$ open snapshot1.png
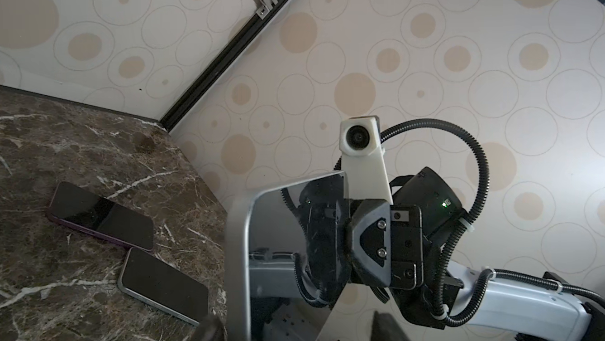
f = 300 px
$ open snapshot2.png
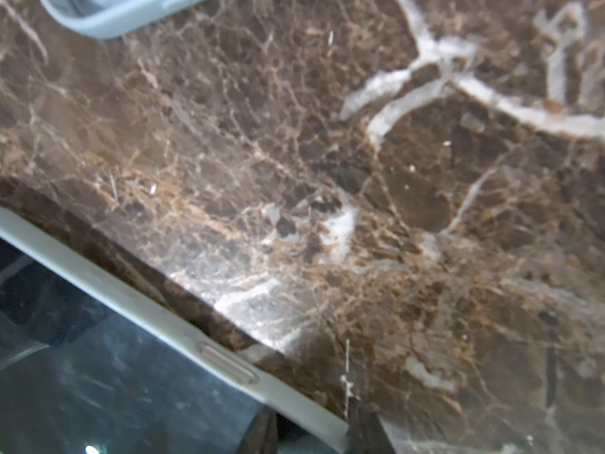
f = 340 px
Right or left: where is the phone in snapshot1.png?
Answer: left
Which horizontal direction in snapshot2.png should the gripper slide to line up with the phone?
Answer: left
